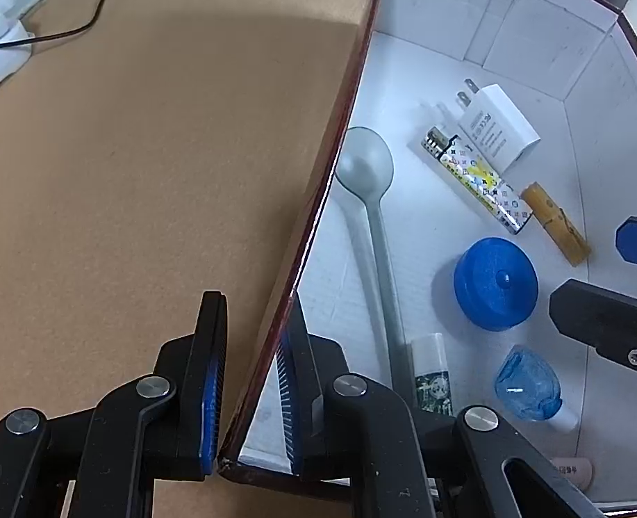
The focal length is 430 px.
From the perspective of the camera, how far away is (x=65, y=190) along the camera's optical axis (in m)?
0.202

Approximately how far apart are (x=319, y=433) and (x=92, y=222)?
0.576 feet

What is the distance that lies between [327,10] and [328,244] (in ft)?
0.689

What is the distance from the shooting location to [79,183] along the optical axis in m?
0.205

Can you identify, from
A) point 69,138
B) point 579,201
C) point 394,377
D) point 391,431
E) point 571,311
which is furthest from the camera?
point 579,201

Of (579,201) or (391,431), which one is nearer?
(391,431)

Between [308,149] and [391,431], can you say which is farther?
[308,149]

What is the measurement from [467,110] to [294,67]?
0.391ft

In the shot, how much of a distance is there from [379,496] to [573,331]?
0.098m

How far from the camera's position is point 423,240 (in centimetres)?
22.7

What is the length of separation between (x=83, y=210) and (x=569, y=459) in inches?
11.58

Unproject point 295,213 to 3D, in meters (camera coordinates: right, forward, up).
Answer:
(-0.012, 0.221, 0.023)

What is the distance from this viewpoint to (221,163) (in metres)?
0.226

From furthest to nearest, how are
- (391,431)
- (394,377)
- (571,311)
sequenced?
(394,377)
(571,311)
(391,431)

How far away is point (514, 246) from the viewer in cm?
22.1

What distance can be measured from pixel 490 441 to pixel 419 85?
26.1cm

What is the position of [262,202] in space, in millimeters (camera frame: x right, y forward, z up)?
(-29, 220, 29)

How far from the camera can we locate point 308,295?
0.203m

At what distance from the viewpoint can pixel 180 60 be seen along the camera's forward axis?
254mm

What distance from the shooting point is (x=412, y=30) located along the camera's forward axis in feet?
0.954

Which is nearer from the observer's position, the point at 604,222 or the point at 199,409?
the point at 199,409

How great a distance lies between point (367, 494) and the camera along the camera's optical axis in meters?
0.062

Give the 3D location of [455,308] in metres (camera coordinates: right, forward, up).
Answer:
(0.071, 0.214, -0.027)
